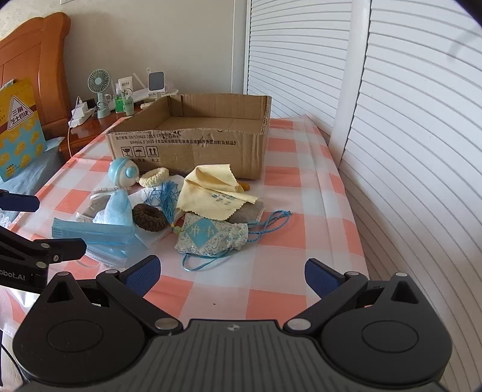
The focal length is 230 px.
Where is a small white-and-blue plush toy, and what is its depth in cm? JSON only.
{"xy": [123, 170], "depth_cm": 29.4}
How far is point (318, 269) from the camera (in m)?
0.118
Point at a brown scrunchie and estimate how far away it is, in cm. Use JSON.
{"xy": [149, 218], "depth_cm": 22.4}
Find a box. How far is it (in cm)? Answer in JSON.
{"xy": [181, 132], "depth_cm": 28.6}
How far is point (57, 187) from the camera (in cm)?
32.2
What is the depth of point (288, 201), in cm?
29.2
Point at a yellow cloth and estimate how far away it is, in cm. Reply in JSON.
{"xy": [211, 192], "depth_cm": 28.9}
